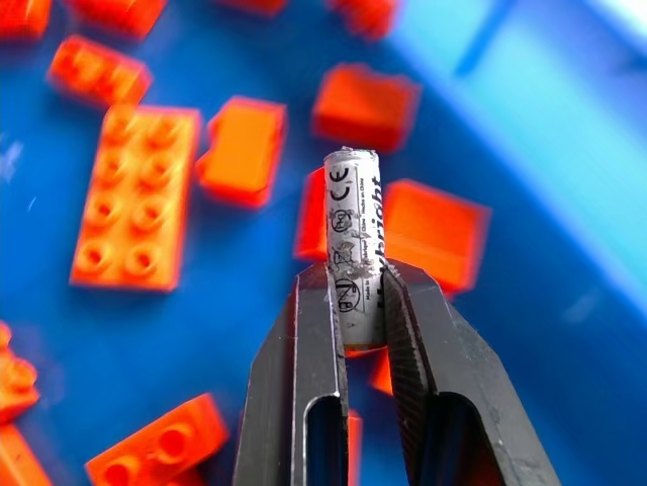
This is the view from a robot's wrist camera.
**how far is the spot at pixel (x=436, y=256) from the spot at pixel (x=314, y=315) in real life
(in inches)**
2.7 inches.

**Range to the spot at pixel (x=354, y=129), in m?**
0.144 meters.

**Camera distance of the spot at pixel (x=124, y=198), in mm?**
133 millimeters.

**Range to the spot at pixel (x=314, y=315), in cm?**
7.2 centimeters.

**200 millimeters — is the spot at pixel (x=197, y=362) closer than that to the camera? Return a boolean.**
True

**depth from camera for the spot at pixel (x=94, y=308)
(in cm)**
13.1 centimeters.

